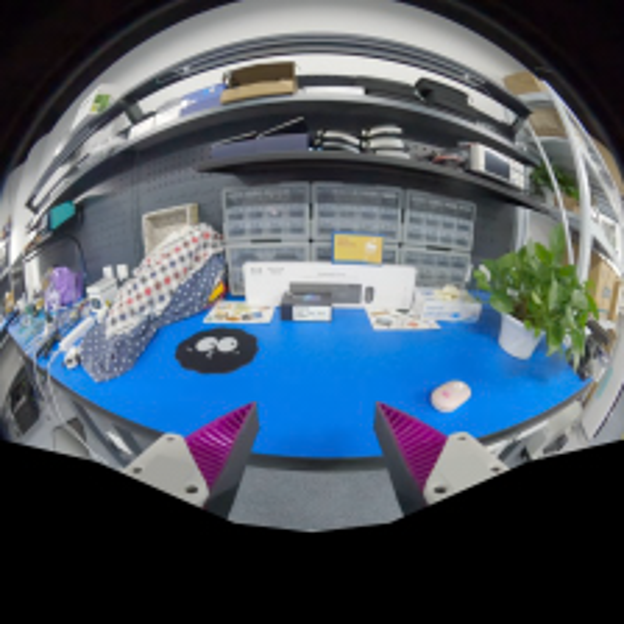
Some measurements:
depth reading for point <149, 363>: 48.6 cm
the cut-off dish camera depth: not visible
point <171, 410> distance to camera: 36.5 cm
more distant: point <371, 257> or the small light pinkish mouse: point <371, 257>
